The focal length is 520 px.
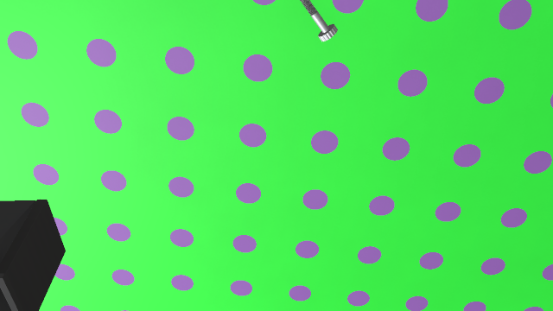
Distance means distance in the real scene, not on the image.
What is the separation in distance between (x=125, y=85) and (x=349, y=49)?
11.9cm

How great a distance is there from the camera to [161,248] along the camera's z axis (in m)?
0.34

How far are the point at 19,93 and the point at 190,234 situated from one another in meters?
0.13

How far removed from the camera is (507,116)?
277mm

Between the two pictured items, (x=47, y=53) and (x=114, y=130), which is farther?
(x=114, y=130)

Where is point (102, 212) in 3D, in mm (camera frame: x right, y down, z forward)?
(-108, 35, 322)

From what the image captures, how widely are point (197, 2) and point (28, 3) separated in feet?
0.27

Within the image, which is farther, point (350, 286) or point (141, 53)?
point (350, 286)

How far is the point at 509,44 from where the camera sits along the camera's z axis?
256 mm

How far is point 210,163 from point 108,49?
84 millimetres

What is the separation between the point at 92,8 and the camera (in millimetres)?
253

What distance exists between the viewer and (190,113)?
0.28 m

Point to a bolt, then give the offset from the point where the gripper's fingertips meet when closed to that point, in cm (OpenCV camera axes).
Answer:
(320,22), offset (1.0, -7.6, 15.0)

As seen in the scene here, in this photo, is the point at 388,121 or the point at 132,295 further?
the point at 132,295

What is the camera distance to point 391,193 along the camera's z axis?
0.31 meters

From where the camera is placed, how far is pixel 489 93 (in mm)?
270

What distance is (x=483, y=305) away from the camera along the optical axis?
354 mm

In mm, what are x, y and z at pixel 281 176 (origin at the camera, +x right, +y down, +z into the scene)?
(3, 12, 303)
